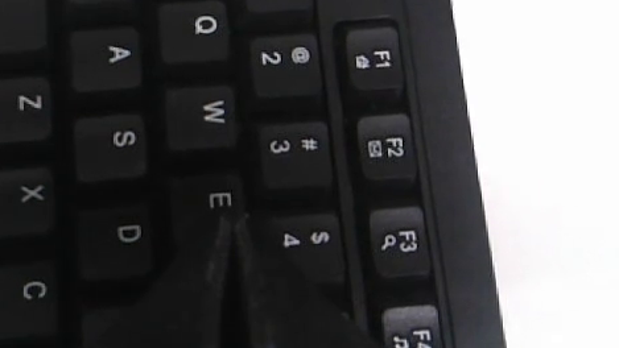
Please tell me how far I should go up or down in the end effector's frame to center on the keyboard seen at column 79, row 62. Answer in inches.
up by 1.4
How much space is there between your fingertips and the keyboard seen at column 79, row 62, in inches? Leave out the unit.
2.3
